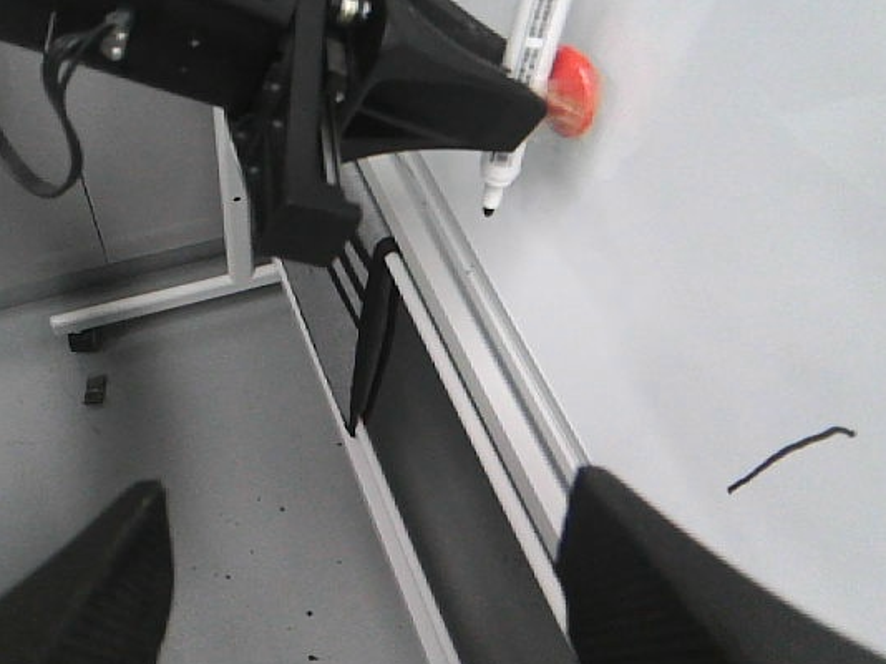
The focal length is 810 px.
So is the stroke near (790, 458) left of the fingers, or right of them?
My answer: right.

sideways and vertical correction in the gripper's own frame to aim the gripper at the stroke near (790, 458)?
Move the gripper 127 mm to the right and 59 mm down.

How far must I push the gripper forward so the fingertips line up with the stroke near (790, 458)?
117 mm in the pointing direction.

